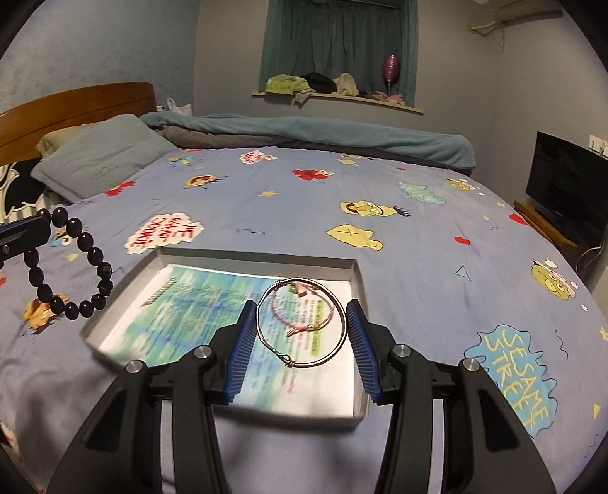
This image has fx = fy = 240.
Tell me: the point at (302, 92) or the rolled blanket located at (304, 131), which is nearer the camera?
That would be the rolled blanket located at (304, 131).
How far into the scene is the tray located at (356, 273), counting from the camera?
The depth is 27.4 centimeters.
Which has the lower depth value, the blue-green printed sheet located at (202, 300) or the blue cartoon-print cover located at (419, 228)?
The blue-green printed sheet is nearer.
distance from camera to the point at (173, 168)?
76.7 centimeters from the camera.
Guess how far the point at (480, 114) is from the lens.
Depth: 162.2 centimeters.
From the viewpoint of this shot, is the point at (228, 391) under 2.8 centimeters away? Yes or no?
no
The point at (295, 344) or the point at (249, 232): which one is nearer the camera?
It's the point at (295, 344).
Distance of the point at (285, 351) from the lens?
Roughly 21.7 centimeters from the viewpoint.
